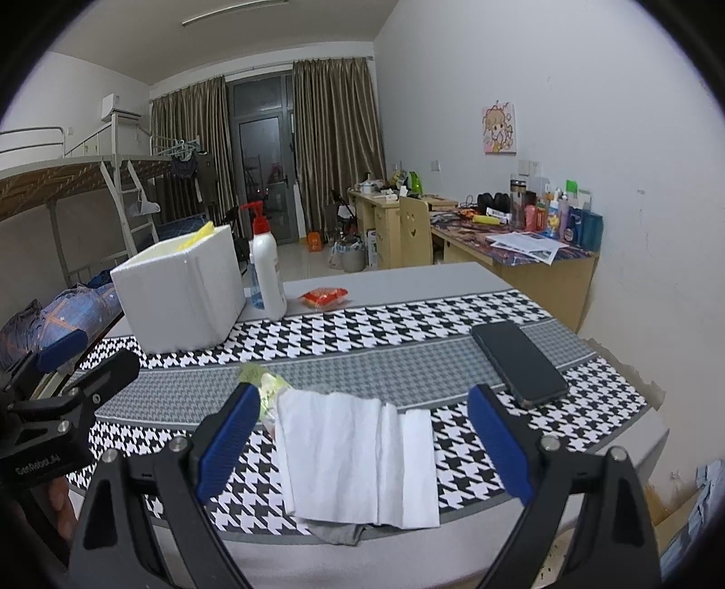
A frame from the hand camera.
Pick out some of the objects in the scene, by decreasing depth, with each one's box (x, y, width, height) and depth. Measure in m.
1. brown curtain: [293, 58, 93, 174], 3.289 m
2. brown curtain: [151, 77, 86, 145], 2.612 m
3. yellow chair: [400, 197, 34, 70], 1.237 m
4. cartoon girl picture: [483, 101, 33, 53], 1.155 m
5. clear blue bottle: [248, 248, 16, 61], 0.505 m
6. red snack packet: [300, 288, 48, 22], 0.477 m
7. white pump bottle: [242, 201, 45, 119], 0.405 m
8. white foam box: [111, 226, 135, 128], 0.342 m
9. green plastic packet: [237, 362, 53, 74], 0.275 m
10. black smartphone: [471, 321, 97, 88], 0.271 m
11. white cloth: [275, 388, 165, 141], 0.195 m

